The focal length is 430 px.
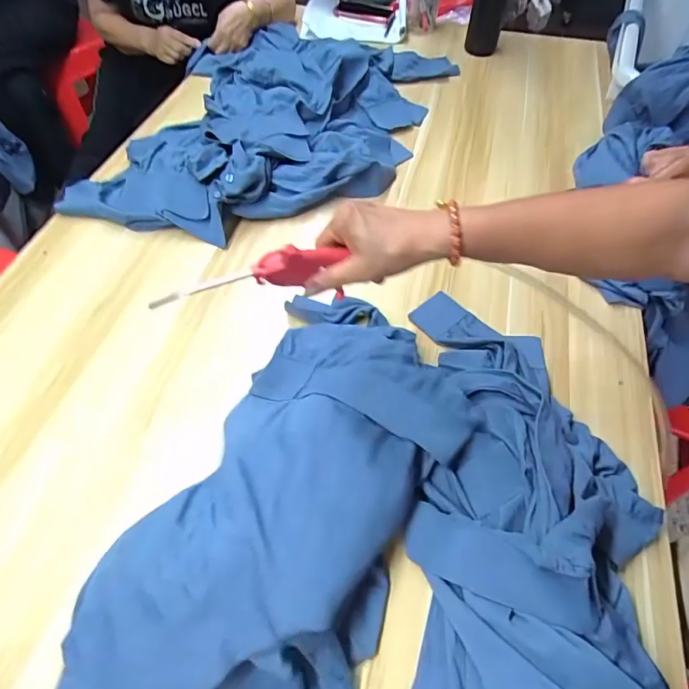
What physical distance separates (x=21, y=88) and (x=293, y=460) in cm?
156.3

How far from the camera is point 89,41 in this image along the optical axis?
1524 millimetres

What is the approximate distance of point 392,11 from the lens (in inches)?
45.41

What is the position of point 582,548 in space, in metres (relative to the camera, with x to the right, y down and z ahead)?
(0.216, 0.185, 0.391)

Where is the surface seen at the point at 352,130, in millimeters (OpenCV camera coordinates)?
(16, -413, 831)

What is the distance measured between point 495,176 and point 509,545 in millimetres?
1003

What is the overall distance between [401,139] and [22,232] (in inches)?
47.39

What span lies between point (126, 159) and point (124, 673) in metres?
0.790

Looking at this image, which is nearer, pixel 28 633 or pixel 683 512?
pixel 28 633

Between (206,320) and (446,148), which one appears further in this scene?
(446,148)

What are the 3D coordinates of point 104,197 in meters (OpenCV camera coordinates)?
(-0.425, -0.260, 0.763)

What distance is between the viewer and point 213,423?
2.353 feet

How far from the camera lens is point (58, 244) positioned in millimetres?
722

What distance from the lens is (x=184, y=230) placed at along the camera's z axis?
2.406 feet

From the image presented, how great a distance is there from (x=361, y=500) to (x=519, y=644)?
7.10 inches

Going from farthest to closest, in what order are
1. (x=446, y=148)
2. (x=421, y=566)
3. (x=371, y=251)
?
(x=446, y=148) > (x=421, y=566) > (x=371, y=251)

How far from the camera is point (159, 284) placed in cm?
66.9

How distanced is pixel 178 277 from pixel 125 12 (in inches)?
37.70

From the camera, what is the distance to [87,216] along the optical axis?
746 mm

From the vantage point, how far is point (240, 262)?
28.41 inches

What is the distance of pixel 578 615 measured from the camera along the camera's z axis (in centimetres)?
37.7

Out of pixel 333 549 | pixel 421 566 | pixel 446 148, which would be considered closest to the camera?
pixel 333 549
